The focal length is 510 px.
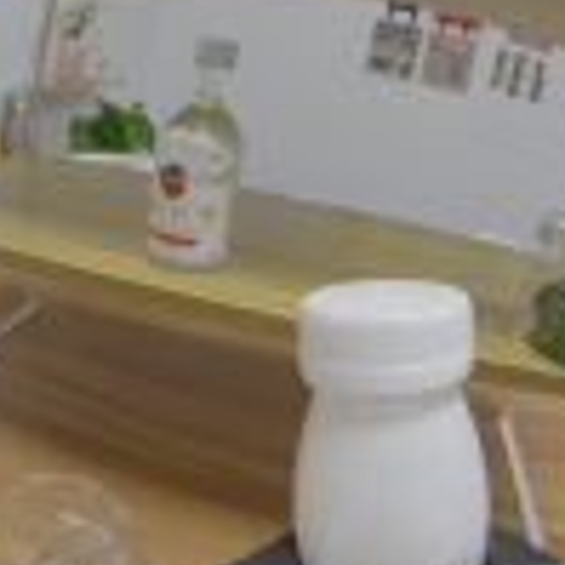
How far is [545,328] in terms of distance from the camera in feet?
0.595

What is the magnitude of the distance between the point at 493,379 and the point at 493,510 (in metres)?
0.186

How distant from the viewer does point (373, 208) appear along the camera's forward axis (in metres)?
2.015

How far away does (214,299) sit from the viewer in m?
0.195

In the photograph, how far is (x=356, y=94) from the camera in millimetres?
1871

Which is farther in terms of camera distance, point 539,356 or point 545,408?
point 545,408

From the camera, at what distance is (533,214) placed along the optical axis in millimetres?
1866

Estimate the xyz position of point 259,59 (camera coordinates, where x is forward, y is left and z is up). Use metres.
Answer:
(1.907, 0.123, 0.907)

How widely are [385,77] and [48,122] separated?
1263 millimetres

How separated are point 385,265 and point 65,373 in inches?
11.23

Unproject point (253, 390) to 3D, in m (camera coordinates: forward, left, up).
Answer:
(0.415, 0.026, -0.091)

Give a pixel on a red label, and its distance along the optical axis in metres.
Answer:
(174, 179), 0.199 metres

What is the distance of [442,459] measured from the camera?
91mm

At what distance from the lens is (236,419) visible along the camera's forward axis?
0.376 meters

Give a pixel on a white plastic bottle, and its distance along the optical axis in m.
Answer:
(390,505), 0.089 m

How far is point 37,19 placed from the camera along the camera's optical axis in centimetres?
121.4

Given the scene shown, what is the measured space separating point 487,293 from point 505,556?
0.174 metres

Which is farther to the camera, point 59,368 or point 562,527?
point 59,368

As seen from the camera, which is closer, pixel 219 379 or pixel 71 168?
pixel 71 168
